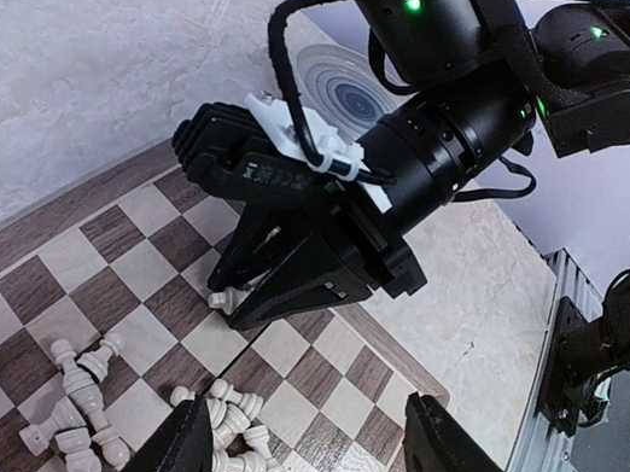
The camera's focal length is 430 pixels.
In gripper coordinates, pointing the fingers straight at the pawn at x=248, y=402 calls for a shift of 2.9 centimetres to the left and 9.3 centimetres down.
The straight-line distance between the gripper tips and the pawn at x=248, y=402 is 12.4 centimetres.
